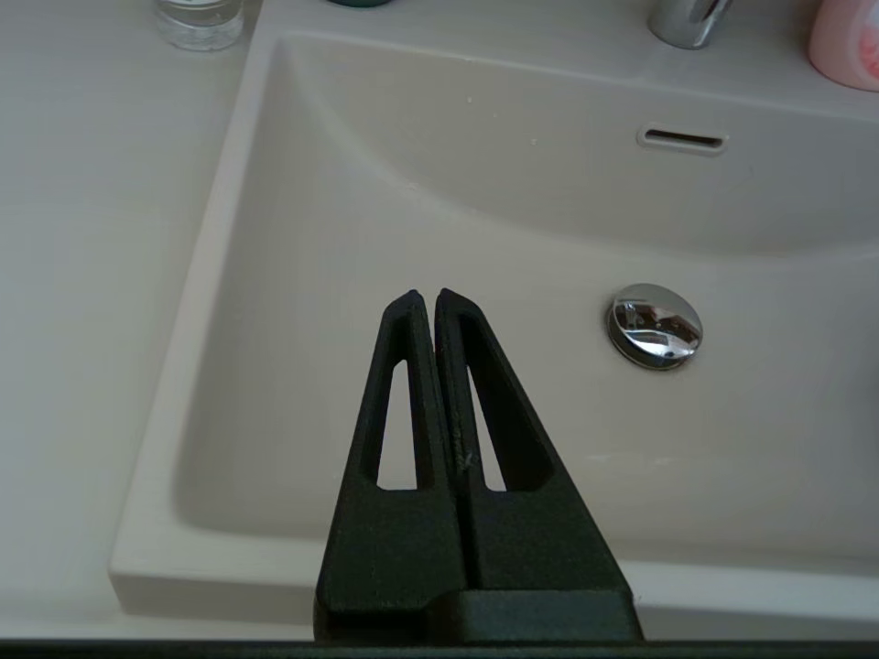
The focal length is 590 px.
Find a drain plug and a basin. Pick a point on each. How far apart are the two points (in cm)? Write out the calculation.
Drain plug: pixel (655, 326), depth ≈ 43.6 cm
Basin: pixel (504, 161), depth ≈ 44.7 cm
Difference across the image ≈ 16.6 cm
Depth difference = 44.7 − 43.6 = 1.1 cm
Straight-line distance = √(difference across the image² + depth difference²) = √(16.6² + 1.1²) = 16.6 cm
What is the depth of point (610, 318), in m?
0.442
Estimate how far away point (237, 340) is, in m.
0.290
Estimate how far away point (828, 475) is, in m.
0.392
